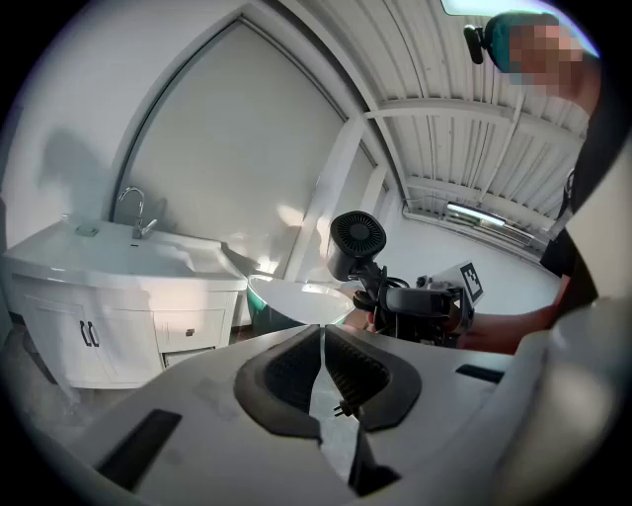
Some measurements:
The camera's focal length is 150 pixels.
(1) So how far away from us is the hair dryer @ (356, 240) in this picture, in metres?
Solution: About 0.188 m
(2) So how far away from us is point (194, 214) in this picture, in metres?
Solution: About 0.797 m
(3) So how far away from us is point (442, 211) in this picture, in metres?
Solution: About 3.029 m
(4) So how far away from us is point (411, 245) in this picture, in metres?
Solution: About 3.345 m
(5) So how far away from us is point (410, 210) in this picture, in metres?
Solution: About 3.401 m
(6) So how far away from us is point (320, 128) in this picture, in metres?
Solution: About 1.244 m
